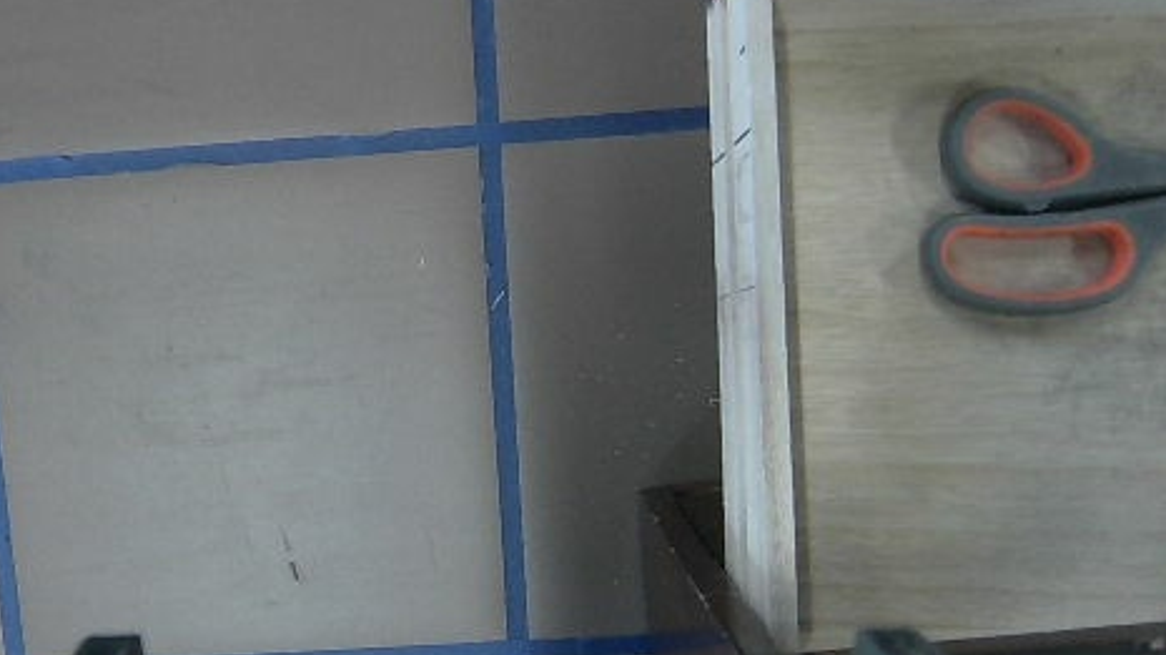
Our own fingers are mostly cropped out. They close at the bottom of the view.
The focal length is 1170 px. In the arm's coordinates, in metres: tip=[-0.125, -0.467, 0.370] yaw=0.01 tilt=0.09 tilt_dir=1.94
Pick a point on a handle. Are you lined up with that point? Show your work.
Handle: at (1049, 262)
Where the gripper would land: (484, 345)
Offset right in the picture ≈ 0.191 m
Offset up in the picture ≈ 0.039 m
Picture right, in the arm's axes = (cos(yaw), sin(yaw)) = (cos(0.01), sin(0.01)) = (1.000, 0.010)
Picture up, in the arm's axes = (-sin(yaw), cos(yaw)) = (-0.010, 1.000)
Move = offset right × picture right + offset up × picture up = 0.191 × (1.000, 0.010) + 0.039 × (-0.010, 1.000) = (0.191, 0.041) m
Goal = tip + move = (-0.125, -0.467) + (0.191, 0.041) = (0.066, -0.426) m
Length of the move = √(0.191² + 0.041²) = 0.195 m
Lined up (within 0.02 m)? 0.195 ≥ 0.02, so no
